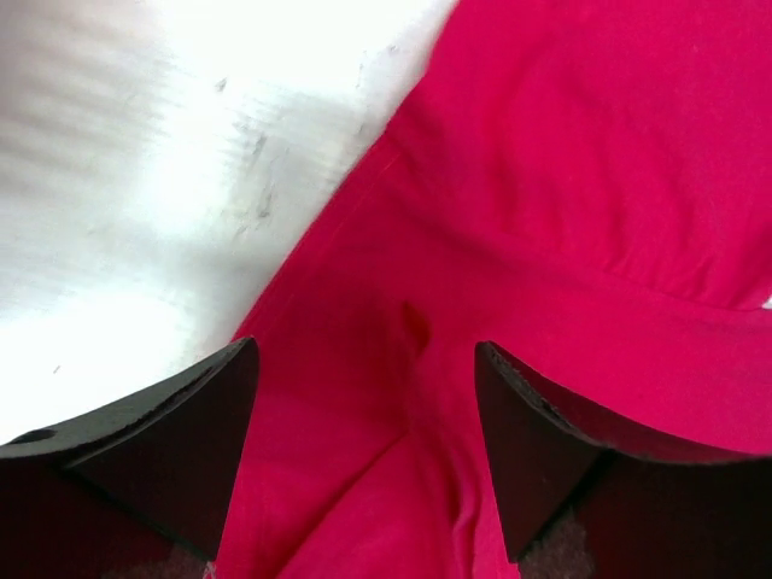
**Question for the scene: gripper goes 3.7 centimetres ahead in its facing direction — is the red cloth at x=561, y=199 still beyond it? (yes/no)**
Yes

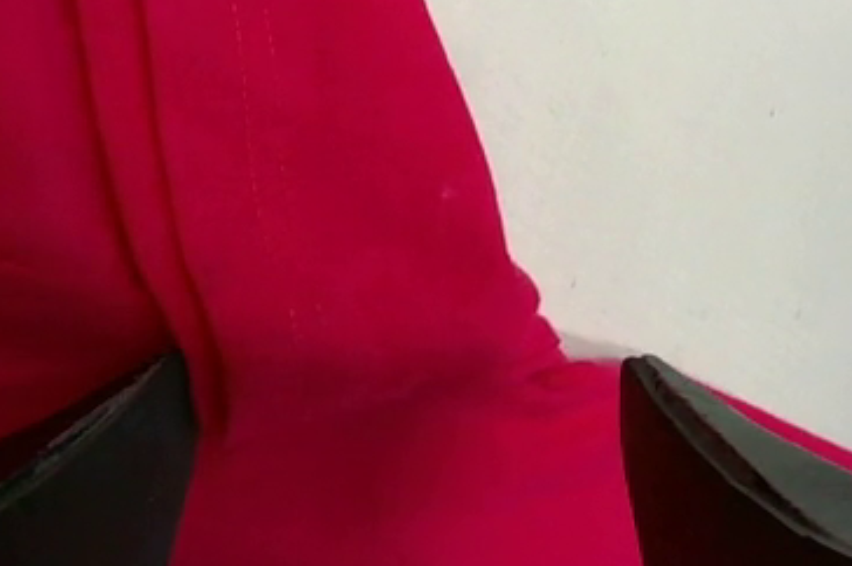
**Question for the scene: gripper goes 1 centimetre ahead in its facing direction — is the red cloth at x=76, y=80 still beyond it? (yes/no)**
Yes

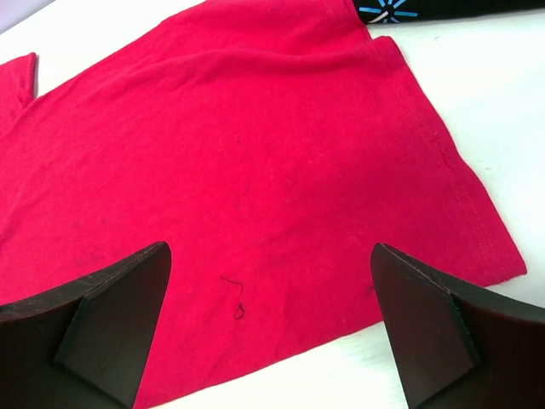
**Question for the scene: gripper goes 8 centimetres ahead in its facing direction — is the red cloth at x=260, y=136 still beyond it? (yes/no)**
Yes

